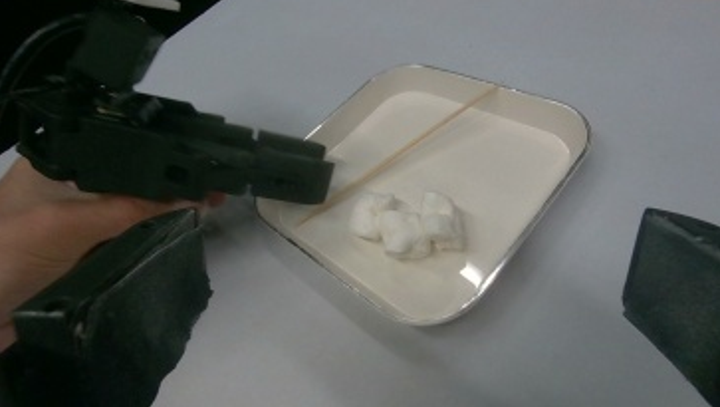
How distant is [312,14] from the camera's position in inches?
16.86

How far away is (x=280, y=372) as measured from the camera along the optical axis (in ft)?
0.669

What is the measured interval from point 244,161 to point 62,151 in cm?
7.8

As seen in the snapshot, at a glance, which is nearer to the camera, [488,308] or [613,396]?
[613,396]

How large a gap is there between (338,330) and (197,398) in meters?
0.075

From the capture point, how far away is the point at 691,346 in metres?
0.072

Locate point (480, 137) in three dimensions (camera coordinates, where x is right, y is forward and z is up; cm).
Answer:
(7.3, 25.7, 3.9)

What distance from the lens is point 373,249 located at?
0.230 meters

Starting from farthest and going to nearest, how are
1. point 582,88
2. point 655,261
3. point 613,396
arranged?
1. point 582,88
2. point 613,396
3. point 655,261

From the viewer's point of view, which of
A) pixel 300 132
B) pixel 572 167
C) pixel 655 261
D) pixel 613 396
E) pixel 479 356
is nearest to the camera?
pixel 655 261

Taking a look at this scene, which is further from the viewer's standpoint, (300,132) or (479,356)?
(300,132)

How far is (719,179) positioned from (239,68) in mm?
366

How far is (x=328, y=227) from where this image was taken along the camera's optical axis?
249 mm

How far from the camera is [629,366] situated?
0.163 m

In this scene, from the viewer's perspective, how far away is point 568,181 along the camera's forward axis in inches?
7.97

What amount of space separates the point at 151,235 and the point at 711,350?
0.095m

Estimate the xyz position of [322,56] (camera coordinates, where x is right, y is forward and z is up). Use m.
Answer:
(-0.032, 0.372, 0.127)

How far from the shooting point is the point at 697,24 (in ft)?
0.869

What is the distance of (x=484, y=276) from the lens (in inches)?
7.87

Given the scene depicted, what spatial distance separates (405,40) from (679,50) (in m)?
0.187

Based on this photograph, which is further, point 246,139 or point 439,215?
point 246,139

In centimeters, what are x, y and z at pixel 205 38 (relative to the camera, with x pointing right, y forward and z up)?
(-16.7, 46.7, 17.8)

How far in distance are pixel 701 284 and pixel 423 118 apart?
0.225m
